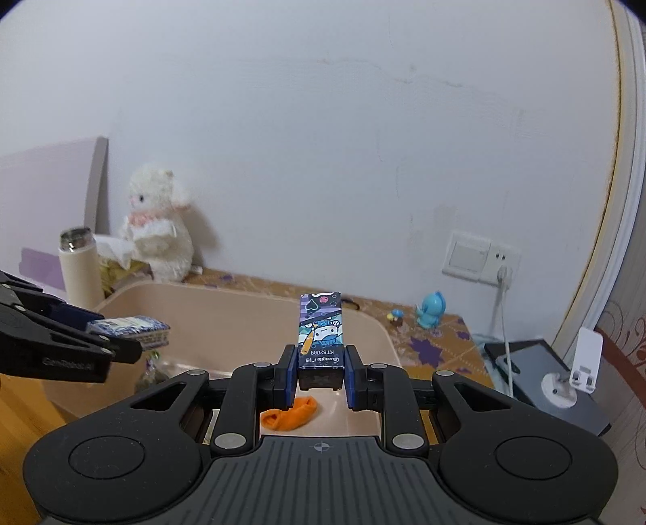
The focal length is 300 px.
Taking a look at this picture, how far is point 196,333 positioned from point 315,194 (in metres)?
0.34

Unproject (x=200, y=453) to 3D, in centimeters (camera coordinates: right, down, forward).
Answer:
(-2.5, 3.5, 5.2)

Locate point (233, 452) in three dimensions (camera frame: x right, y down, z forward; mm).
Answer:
(-19, 35, 54)

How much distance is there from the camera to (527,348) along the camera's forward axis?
1.876ft

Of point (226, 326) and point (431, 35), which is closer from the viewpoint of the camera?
point (226, 326)

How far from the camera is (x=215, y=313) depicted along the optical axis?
0.33 meters

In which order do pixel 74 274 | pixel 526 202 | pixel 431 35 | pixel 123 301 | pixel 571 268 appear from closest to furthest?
1. pixel 123 301
2. pixel 74 274
3. pixel 431 35
4. pixel 526 202
5. pixel 571 268

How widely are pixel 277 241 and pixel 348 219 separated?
0.15 m

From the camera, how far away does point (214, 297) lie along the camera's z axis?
0.32m

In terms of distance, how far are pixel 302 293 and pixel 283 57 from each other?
0.47 meters

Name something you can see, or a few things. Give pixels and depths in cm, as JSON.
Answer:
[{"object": "small cartoon-printed box", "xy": [321, 331], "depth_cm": 14.0}, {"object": "tablet", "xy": [537, 364], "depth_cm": 52.3}]

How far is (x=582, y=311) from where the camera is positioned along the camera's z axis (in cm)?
56.2

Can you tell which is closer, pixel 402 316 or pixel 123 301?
pixel 123 301

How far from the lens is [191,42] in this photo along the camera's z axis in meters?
0.42

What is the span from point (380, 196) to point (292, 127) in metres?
0.21

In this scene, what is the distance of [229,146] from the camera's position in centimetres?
51.9

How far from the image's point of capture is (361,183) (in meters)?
0.53

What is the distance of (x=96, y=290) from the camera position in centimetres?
36.6
